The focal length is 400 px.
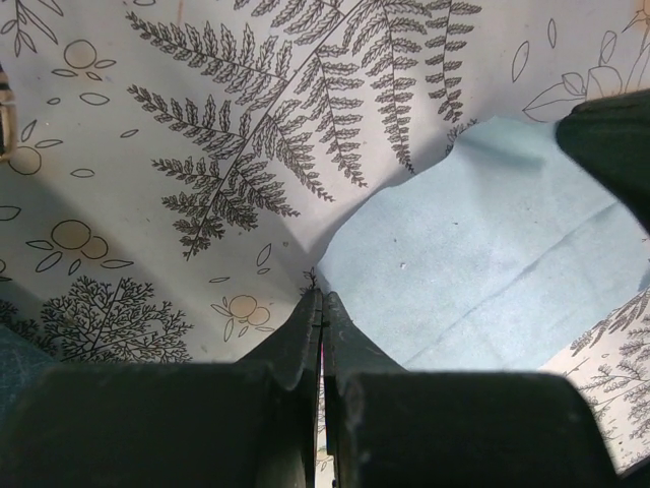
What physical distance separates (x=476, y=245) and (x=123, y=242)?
13.0cm

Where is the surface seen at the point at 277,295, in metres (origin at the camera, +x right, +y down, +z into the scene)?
(-0.018, 0.018, 0.148)

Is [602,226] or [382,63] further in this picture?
[602,226]

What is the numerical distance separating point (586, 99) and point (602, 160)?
0.160ft

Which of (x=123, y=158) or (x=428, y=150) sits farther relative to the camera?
(x=428, y=150)

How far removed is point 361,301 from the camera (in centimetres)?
15.7

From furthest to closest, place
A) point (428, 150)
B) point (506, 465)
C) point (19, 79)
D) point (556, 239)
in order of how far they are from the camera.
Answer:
1. point (556, 239)
2. point (428, 150)
3. point (19, 79)
4. point (506, 465)

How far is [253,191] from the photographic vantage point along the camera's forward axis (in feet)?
0.43

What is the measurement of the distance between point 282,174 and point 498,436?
0.361 ft

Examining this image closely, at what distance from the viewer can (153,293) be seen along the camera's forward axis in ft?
0.45

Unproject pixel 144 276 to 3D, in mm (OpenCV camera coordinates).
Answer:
(-61, 10, 133)

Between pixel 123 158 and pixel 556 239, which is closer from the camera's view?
pixel 123 158

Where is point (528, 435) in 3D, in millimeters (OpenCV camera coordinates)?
(16, 15, 31)

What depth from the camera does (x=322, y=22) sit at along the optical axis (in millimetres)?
114

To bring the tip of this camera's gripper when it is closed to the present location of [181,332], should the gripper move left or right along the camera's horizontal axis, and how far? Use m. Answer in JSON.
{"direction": "left", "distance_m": 0.052}

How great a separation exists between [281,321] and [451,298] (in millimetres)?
72

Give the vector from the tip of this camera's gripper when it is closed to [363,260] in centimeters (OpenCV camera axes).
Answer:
(1.6, -1.4, 0.1)

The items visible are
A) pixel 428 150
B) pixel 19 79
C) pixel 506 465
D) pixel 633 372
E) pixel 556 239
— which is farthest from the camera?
pixel 633 372

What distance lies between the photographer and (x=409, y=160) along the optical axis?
0.14 metres

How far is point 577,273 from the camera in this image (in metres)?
0.18

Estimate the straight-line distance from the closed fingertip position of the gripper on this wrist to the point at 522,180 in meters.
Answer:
0.09

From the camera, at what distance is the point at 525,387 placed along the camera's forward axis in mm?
33

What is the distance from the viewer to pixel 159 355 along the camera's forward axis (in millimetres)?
147

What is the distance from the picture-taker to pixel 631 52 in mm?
141

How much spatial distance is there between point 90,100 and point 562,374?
0.24 metres

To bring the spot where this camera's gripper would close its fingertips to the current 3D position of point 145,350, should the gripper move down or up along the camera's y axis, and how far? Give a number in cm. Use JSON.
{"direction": "down", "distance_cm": 1.8}
